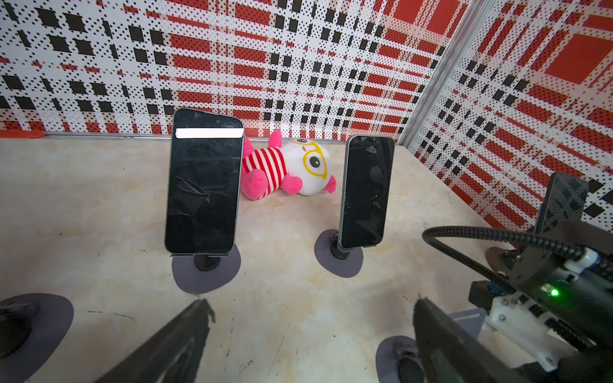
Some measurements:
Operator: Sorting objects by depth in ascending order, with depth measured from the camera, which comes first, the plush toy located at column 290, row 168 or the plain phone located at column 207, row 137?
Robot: The plain phone
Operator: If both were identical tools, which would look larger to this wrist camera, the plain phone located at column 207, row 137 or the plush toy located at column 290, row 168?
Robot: The plain phone
